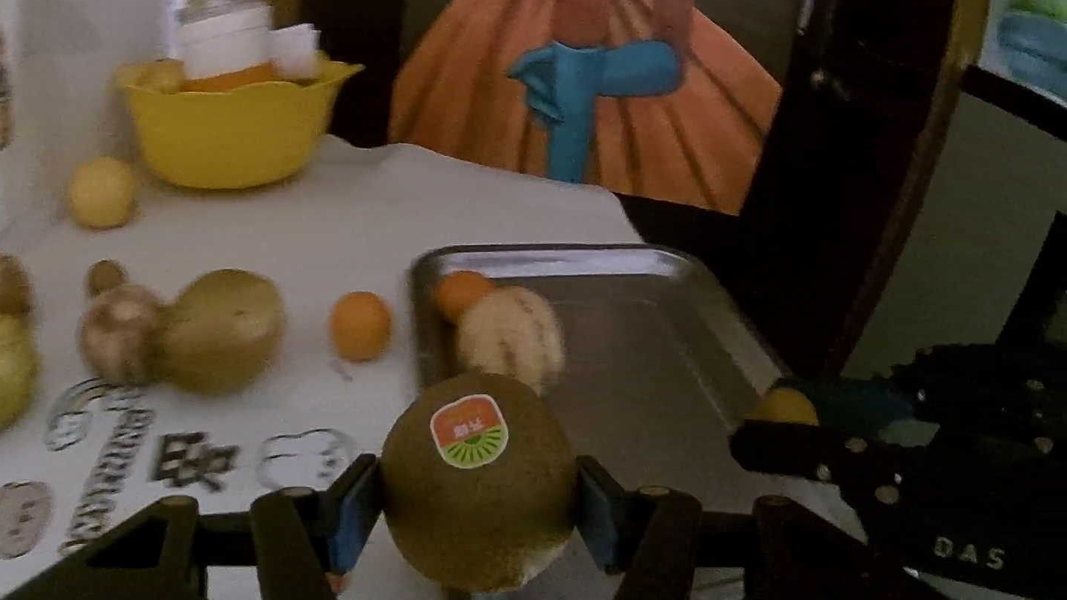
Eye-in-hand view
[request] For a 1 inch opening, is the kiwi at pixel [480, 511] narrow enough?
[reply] no
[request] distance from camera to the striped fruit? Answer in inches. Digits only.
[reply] 9.6
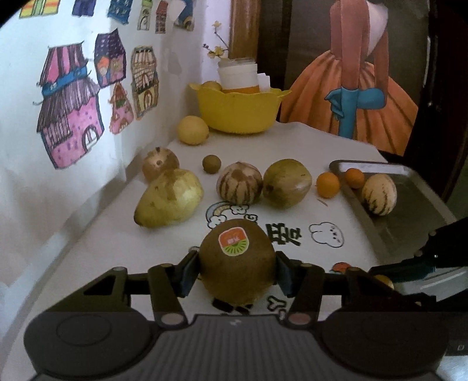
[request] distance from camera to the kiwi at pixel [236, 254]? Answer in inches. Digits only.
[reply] 5.2
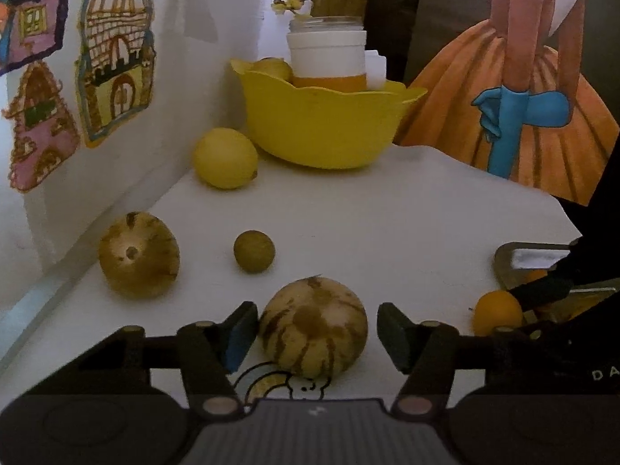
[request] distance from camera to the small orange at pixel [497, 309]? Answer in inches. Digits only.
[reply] 7.0
